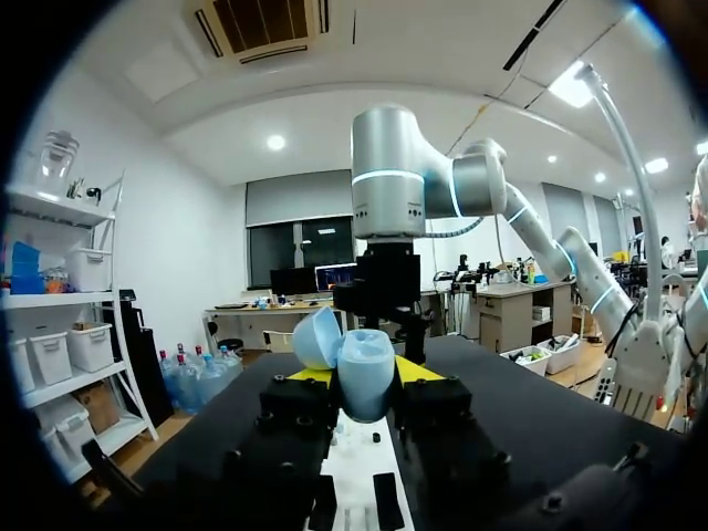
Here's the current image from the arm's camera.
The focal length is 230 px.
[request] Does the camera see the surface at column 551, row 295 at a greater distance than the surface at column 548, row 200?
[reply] no
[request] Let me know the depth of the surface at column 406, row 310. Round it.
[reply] 28 centimetres
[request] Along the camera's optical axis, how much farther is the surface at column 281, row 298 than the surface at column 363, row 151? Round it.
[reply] 217 centimetres
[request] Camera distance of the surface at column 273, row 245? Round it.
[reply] 310 centimetres
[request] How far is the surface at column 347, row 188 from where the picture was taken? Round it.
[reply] 310 centimetres
